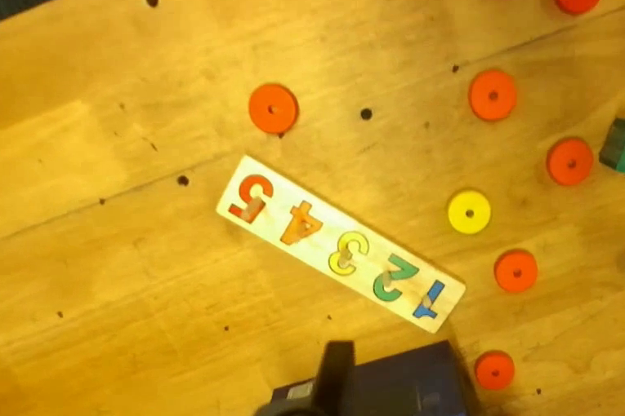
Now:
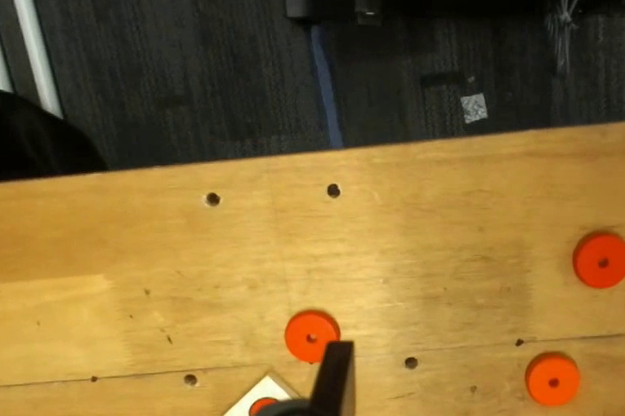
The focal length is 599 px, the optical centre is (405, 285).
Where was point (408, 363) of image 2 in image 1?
[363, 115]
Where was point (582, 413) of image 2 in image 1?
[528, 123]
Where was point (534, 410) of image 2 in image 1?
[486, 131]
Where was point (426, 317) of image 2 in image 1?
[367, 66]
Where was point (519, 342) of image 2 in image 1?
[455, 68]
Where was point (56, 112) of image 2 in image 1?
hidden
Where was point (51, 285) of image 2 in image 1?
[40, 121]
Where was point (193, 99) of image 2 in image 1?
hidden
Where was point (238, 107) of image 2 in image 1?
hidden
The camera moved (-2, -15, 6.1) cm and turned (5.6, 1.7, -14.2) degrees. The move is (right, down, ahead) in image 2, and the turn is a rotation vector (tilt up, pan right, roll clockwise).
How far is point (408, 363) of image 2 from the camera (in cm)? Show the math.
Match in image 1: (363, 115)
Lens distortion: small
Corrected for the turn = (363, 115) rotated by (-5.6, -1.7, 14.2) degrees = (381, 169)
Disparity in y = 169 − 363 = -194 px
Pixels from centre = 169 − 285 = -116 px
Depth = (focal length × move down − pixels from centre × move ahead) / disparity = (599 × (-15) − (-116) × 6.1) / (-194) = (-8985 − (-707.6)) / (-194) = -8277.4 / (-194) = 42.7 cm
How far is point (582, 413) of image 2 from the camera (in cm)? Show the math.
Match in image 1: (528, 123)
Lens distortion: small
Corrected for the turn = (528, 123) rotated by (-5.6, -1.7, 14.2) degrees = (536, 216)
Disparity in y = 216 − 413 = -197 px
Pixels from centre = 216 − 285 = -69 px
Depth = (focal length × move down − pixels from centre × move ahead) / disparity = (599 × (-15) − (-69) × 6.1) / (-197) = (-8985 − (-420.9)) / (-197) = -8564.1 / (-197) = 43.5 cm
